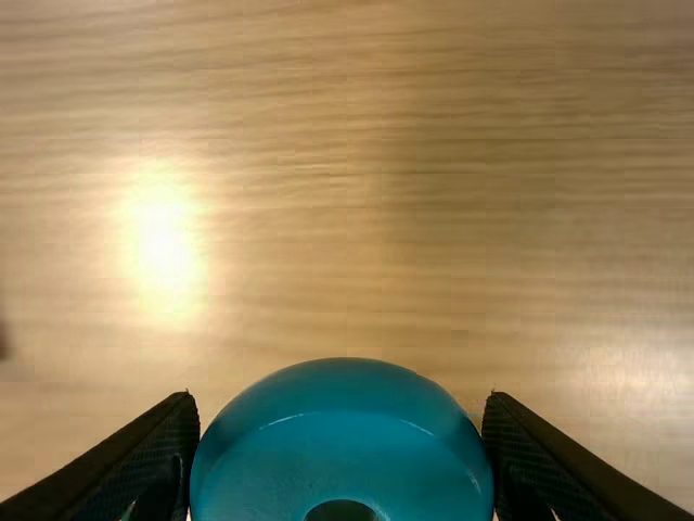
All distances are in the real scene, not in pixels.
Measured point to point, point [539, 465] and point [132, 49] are 17.8 centimetres apart.
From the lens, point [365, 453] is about 7.6 centimetres away.
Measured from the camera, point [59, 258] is 18.7 centimetres away.
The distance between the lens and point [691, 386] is 20.8 centimetres.
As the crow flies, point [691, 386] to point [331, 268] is 19.0 centimetres.
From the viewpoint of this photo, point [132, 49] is 15.4 centimetres away.
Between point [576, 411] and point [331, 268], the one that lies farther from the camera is point [576, 411].
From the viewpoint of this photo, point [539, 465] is 6.8 centimetres away.
